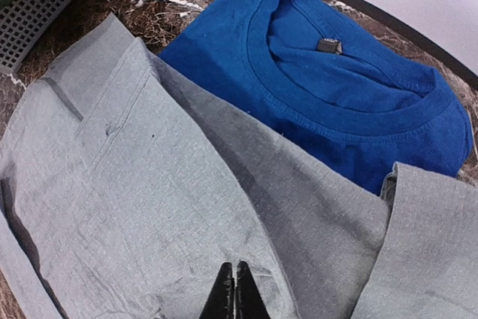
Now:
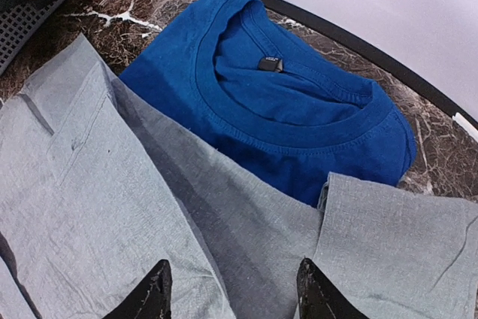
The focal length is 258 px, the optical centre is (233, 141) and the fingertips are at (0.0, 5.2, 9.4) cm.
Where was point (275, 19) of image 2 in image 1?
[325, 0]
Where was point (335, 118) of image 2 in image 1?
[398, 106]
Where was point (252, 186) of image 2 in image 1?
[321, 176]
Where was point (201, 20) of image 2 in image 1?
out of view
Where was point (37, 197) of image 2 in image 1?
[64, 187]
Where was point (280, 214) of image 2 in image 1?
[350, 207]
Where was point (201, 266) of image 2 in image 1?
[260, 264]
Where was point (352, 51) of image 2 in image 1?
[404, 38]
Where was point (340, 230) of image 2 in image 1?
[407, 224]
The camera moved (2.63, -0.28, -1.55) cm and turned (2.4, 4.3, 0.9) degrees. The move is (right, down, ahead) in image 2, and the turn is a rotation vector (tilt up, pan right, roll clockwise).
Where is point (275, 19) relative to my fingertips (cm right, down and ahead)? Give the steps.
In image 1: (325, 0)
Lens distortion: too large to triangulate
Estimated depth ~ 23.5 cm
Right of the camera ~ 4.1 cm
Down from the camera ~ -12.1 cm
Offset = (right, down, depth) - fingertips = (4.1, -12.1, 23.5) - (0.0, 5.2, 9.4) = (4.1, -17.3, 14.1) cm
Between the fingers? no
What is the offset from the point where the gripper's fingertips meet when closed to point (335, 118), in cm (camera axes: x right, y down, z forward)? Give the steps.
In image 1: (398, 106)
Lens distortion: too large to triangulate
Estimated depth ~ 16.9 cm
Right of the camera ~ 7.1 cm
Down from the camera ~ -1.6 cm
Offset = (right, down, depth) - fingertips = (7.1, -1.6, 16.9) - (0.0, 5.2, 9.4) = (7.1, -6.8, 7.5) cm
Between the fingers? no
